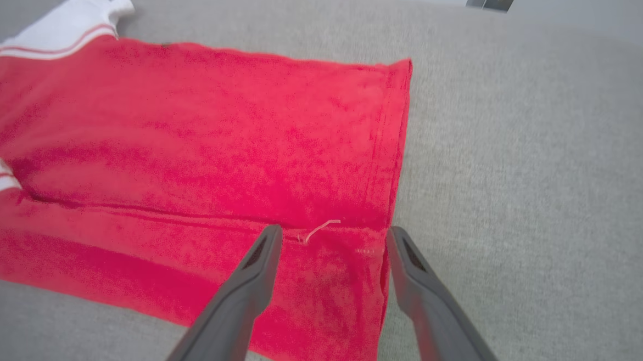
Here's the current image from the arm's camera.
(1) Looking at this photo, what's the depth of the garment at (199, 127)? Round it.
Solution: It's roughly 0.22 m from the lens.
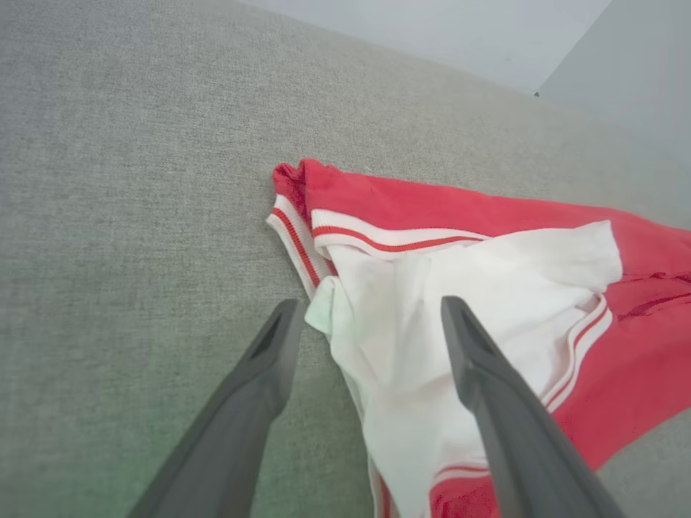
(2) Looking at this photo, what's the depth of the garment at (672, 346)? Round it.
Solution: It's roughly 0.20 m from the lens.
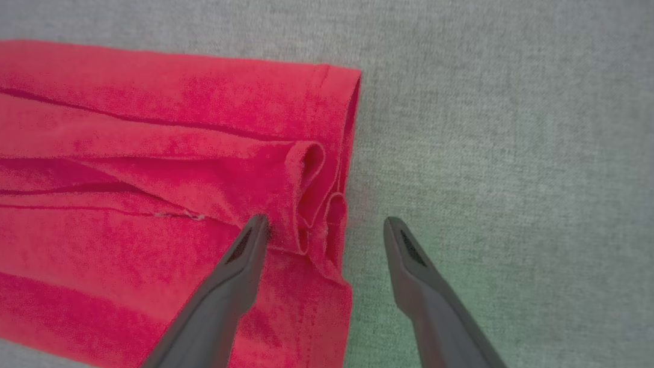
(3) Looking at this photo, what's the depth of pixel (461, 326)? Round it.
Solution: It's roughly 0.07 m from the lens.
